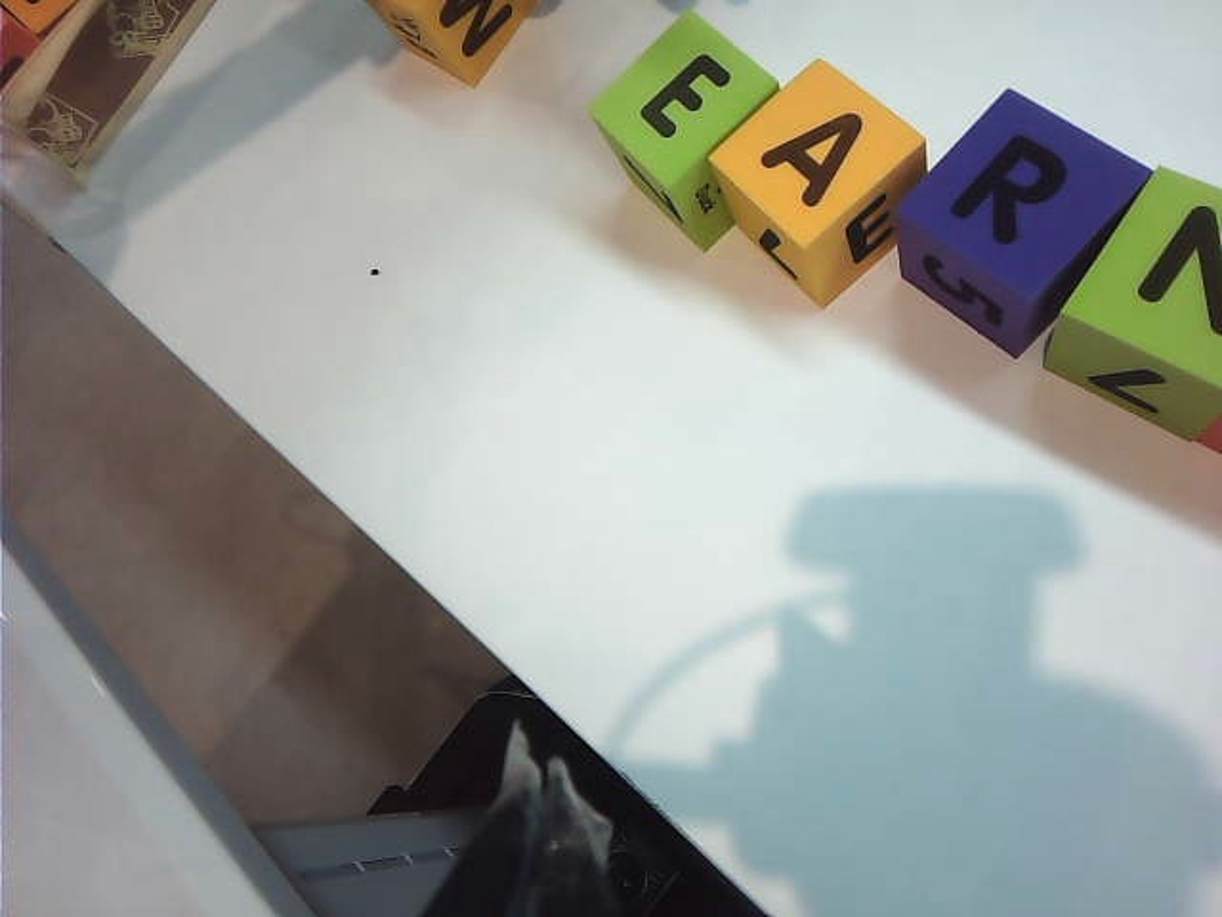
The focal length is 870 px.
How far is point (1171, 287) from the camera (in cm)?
23.8
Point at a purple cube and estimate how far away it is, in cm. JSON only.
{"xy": [1003, 228], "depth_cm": 25.7}
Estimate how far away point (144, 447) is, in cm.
161.3
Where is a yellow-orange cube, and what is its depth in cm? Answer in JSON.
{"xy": [816, 170], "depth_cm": 28.2}
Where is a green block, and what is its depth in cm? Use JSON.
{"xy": [694, 86], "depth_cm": 30.5}
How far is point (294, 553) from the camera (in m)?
1.448
